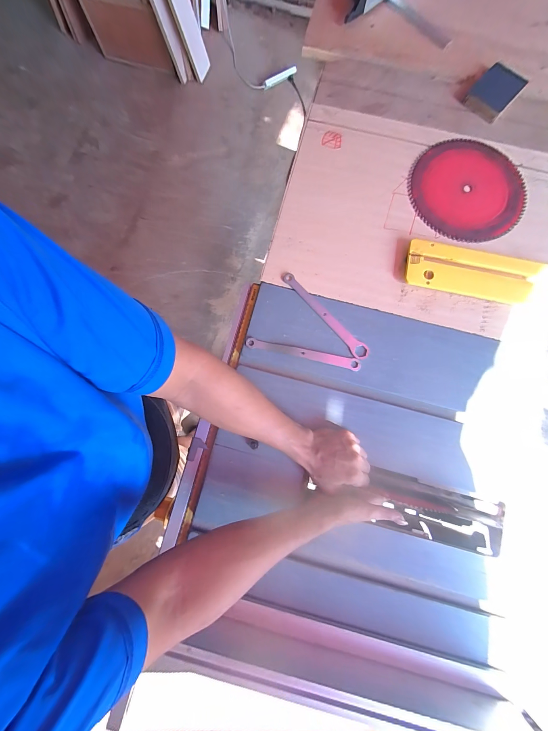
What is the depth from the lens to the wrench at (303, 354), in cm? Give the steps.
Edge pixels: (245, 341), (360, 366)
Actual size parallel to the image plane ≈ 22.3 cm
Size in pixels = sqrt((360 - 245)^2 + (366 - 341)^2) = 118 px
Focal length ≈ 270 px
Depth = focal length * actual size / size in pixels = 270 * 22.3 / 118 = 51.0 cm
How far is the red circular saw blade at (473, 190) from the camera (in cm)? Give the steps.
Edge pixels: (407, 192), (527, 193)
Actual size parallel to the image plane ≈ 25.3 cm
Size in pixels = sqrt((527 - 407)^2 + (193 - 192)^2) = 120 px
Depth = focal length * actual size / size in pixels = 270 * 25.3 / 120 = 56.9 cm
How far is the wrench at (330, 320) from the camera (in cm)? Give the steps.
Edge pixels: (283, 274), (365, 357)
Actual size parallel to the image plane ≈ 23.0 cm
Size in pixels = sqrt((365 - 283)^2 + (357 - 274)^2) = 117 px
Depth = focal length * actual size / size in pixels = 270 * 23.0 / 117 = 53.1 cm
